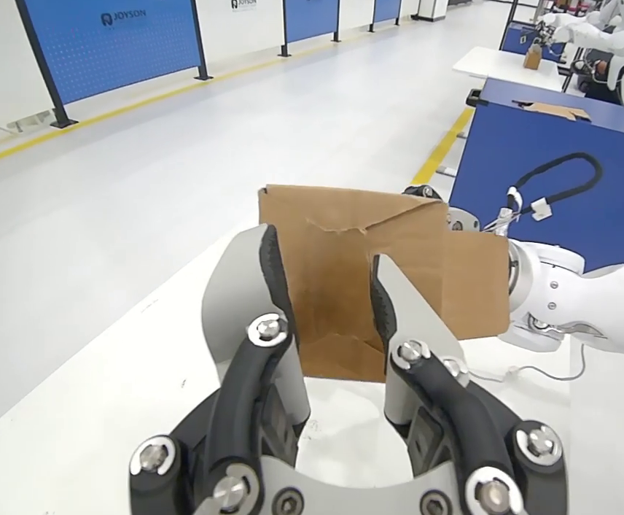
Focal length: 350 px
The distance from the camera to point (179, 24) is 3141mm.
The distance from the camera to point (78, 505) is 342mm.
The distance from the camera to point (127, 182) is 2104mm.
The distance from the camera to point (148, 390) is 433mm.
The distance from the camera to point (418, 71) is 4158mm.
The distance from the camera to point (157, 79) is 3482mm.
